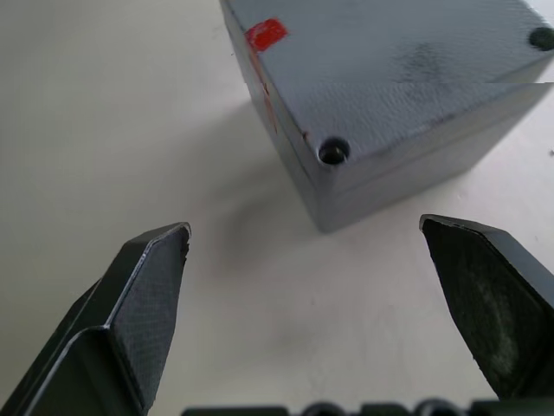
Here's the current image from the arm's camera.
What's the range from the camera to the point at column 168, row 149?
(a) 14.8 centimetres
(b) 27.5 centimetres
a
What's the camera's distance to the point at column 391, row 285?
(a) 23.8 centimetres
(b) 11.7 centimetres
(c) 2.8 centimetres
(d) 5.8 centimetres
b
Which is further off, the point at column 386, row 112 or the point at column 268, row 313?
(a) the point at column 268, row 313
(b) the point at column 386, row 112
a
Report the depth value at the point at column 163, row 317.
(a) 7.9 centimetres
(b) 4.1 centimetres
(c) 15.3 centimetres
(d) 29.7 centimetres
a
How far off is the point at column 381, row 71 from whoever took this picture?
(a) 4.5 centimetres
(b) 8.5 centimetres
(c) 2.4 centimetres
b
What's the distance from my viewpoint to the point at column 268, row 247?
(a) 12.8 centimetres
(b) 7.6 centimetres
a
How far is it from the point at column 381, row 71 over to the point at column 268, row 247?
(a) 32.3 centimetres
(b) 15.2 centimetres
(c) 3.4 centimetres
(d) 7.2 centimetres
d
